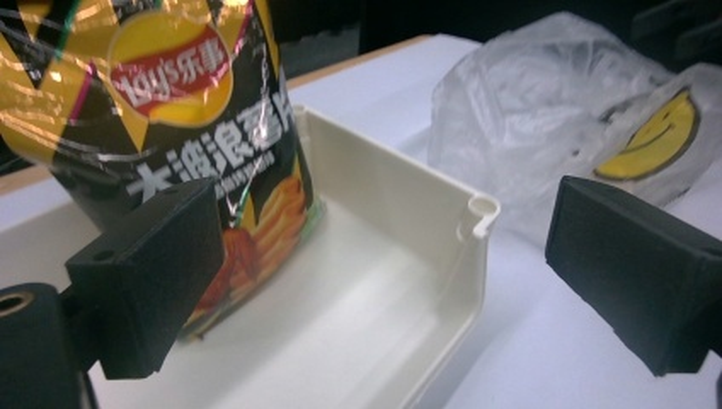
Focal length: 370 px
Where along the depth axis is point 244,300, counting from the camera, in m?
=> 0.259 m
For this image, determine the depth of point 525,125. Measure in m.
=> 0.304 m
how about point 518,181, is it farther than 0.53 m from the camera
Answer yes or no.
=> no
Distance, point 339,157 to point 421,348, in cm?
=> 15.5 cm
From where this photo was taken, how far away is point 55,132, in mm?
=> 163 mm
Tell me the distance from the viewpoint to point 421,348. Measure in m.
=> 0.233 m
